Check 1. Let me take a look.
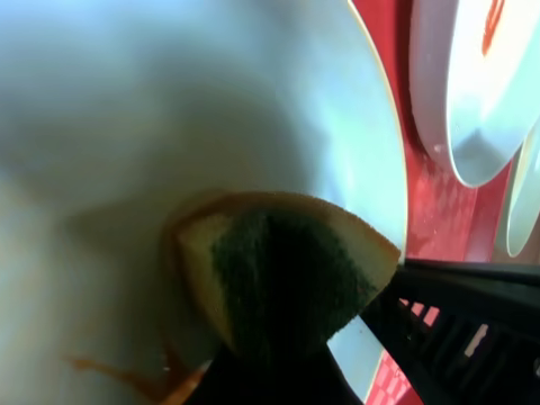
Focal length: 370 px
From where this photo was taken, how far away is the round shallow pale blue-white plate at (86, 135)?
6.6 cm.
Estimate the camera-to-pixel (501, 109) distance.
21.9 cm.
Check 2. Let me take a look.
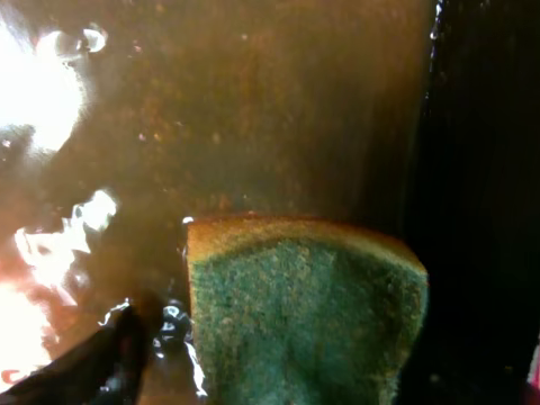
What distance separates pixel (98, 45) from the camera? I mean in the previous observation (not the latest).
6.3 cm.
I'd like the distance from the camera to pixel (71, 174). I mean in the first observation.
6.6 cm.
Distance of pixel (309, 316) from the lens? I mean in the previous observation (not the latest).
7.2 cm.
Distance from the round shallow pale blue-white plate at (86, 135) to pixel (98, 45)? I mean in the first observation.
1.6 cm.
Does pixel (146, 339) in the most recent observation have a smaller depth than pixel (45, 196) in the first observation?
Nope.
